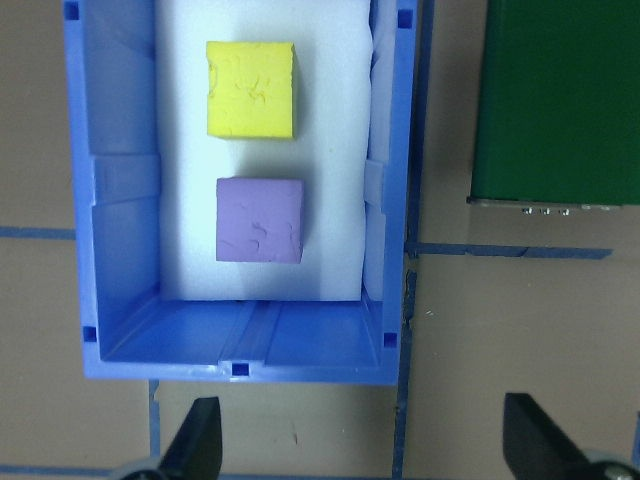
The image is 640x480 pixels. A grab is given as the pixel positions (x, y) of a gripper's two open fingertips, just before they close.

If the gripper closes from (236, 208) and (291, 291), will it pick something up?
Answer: No

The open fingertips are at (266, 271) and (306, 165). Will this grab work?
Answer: Yes

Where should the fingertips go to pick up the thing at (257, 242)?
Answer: [[211, 216], [316, 217]]

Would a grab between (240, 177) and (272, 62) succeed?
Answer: No

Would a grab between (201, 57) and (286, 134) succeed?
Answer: No

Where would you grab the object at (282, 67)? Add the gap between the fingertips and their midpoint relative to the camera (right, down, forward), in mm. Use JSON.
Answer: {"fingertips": [[202, 95], [308, 98]], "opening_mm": 78, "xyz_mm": [-51, -107, 343]}

